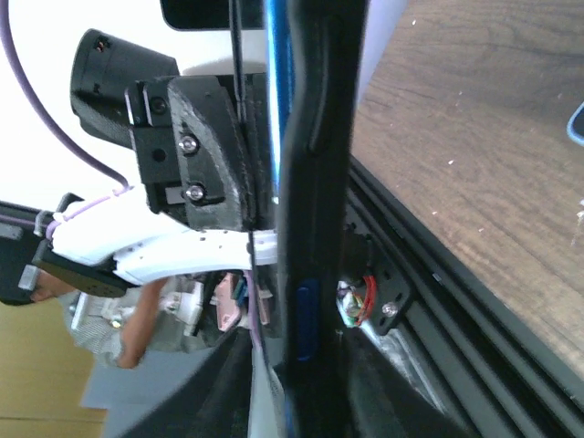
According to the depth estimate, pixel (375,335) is 403 millimetres from the camera.
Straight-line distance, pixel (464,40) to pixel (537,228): 245 millimetres.
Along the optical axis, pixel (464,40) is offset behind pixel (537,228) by 130 millimetres.
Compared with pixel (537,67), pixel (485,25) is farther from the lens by 70 millimetres.
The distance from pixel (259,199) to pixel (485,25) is 400 millimetres.
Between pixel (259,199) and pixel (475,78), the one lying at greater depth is pixel (475,78).
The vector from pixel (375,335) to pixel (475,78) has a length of 296 millimetres.
